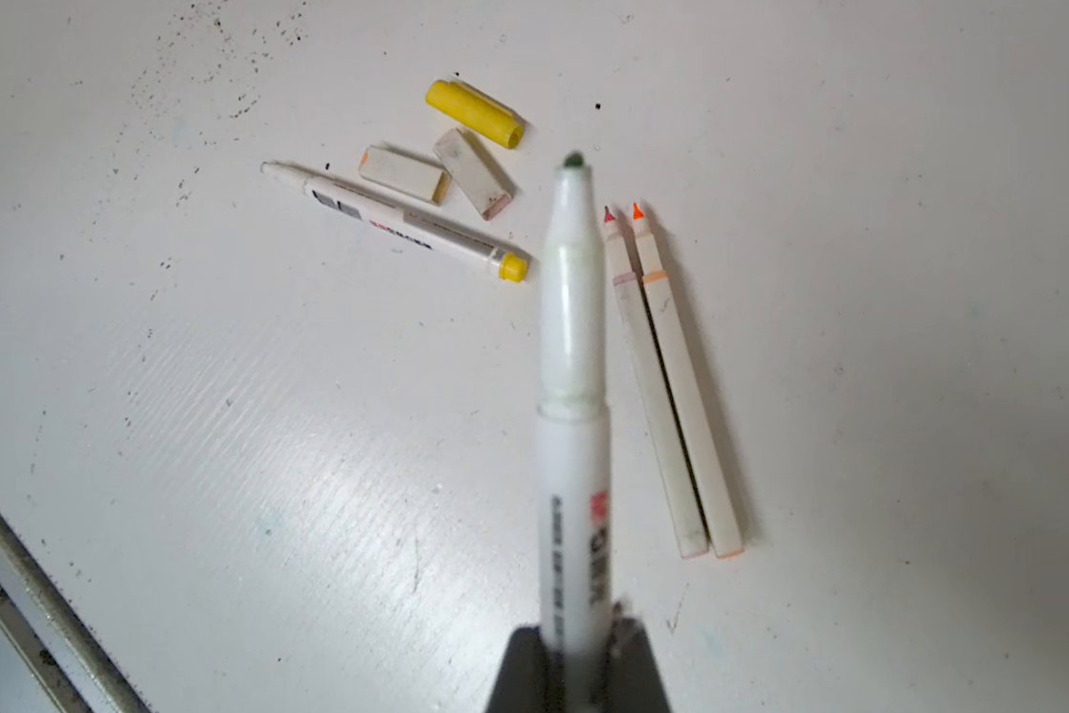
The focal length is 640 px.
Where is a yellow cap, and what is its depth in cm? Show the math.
Position in the image: (464, 102)
Opposite edges: (432, 85), (521, 137)
Span in pixels = √((521 - 432)² + (137 - 85)²) = 103 px
True span ≈ 4.3 cm
Distance = focal length × true span / span in pixels = 640 × 4.3 / 103 = 26.7 cm
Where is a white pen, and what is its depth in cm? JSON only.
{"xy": [336, 194], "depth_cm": 26.9}
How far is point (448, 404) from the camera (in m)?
0.251
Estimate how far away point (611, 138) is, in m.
0.259
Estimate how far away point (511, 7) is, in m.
0.280
